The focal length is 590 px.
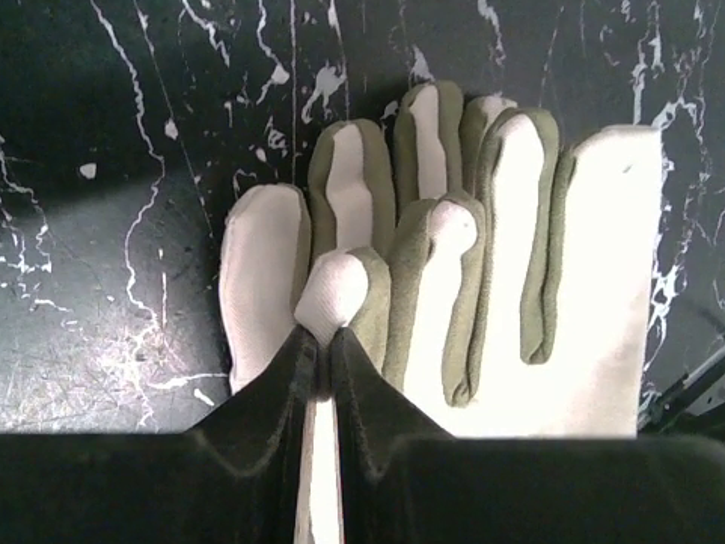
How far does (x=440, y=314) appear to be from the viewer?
0.531ft

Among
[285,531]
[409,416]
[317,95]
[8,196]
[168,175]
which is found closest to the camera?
[285,531]

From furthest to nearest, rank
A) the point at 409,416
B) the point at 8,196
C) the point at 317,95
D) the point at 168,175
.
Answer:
the point at 317,95, the point at 168,175, the point at 8,196, the point at 409,416

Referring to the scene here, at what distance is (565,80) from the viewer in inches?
10.65

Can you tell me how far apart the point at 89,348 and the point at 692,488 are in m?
0.178

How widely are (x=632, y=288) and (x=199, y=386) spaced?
5.87 inches

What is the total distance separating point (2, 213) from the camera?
0.153 metres

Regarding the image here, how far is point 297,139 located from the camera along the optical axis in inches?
7.83

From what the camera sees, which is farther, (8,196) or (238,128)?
(238,128)

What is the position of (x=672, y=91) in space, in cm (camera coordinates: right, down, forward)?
(16.6, -9.7, 32.4)

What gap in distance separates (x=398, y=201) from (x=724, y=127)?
0.270 m

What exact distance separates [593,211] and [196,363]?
13.7 centimetres

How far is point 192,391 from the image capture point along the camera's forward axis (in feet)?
0.671

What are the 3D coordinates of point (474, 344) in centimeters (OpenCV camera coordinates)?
(3.3, 2.2, 18.0)

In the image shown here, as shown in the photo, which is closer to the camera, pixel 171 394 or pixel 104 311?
pixel 104 311

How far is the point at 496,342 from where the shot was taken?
7.27 inches

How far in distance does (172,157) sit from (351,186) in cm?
5.7

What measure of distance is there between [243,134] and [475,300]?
0.291 ft

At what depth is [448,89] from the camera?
21.8cm

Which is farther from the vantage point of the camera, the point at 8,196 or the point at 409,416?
the point at 8,196

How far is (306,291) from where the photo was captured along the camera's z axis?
141 millimetres

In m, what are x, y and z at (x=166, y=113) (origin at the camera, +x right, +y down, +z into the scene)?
(-0.058, -0.047, 0.171)

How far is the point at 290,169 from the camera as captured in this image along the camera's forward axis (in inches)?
7.89
